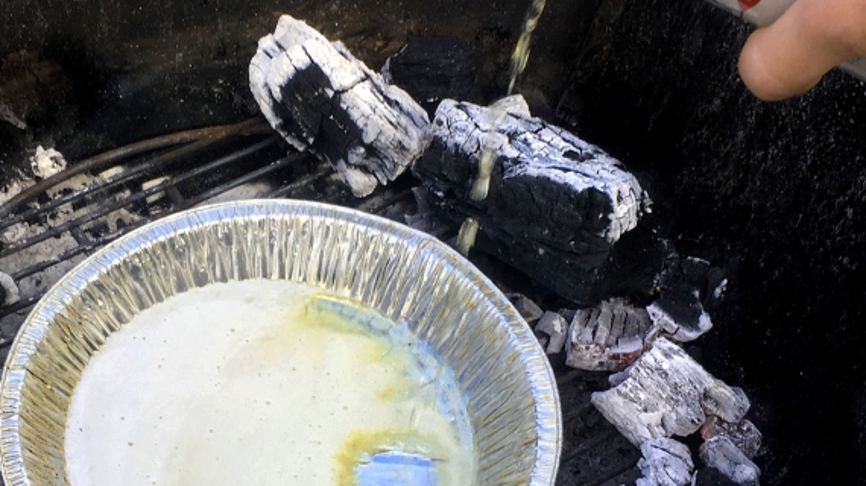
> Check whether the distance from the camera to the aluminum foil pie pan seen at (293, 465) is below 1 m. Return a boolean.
True
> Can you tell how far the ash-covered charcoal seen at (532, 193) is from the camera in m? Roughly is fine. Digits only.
0.66
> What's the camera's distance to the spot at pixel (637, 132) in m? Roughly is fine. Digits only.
0.71
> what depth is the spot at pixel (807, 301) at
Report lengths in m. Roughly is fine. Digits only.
0.63
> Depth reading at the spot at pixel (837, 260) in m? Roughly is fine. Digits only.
0.62
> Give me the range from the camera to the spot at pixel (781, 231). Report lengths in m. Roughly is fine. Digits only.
0.65
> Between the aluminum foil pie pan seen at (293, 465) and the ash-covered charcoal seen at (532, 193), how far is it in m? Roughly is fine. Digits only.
0.16
